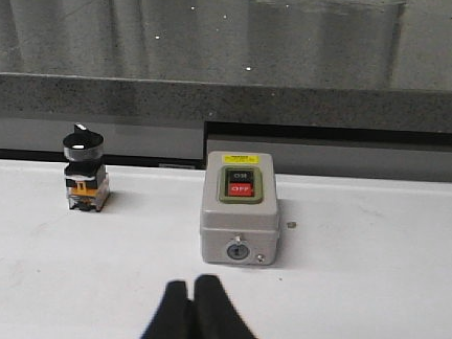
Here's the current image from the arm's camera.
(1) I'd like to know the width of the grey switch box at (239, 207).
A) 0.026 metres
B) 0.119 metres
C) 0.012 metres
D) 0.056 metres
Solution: D) 0.056 metres
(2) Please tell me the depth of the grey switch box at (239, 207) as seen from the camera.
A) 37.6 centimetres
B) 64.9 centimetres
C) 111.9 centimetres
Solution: A) 37.6 centimetres
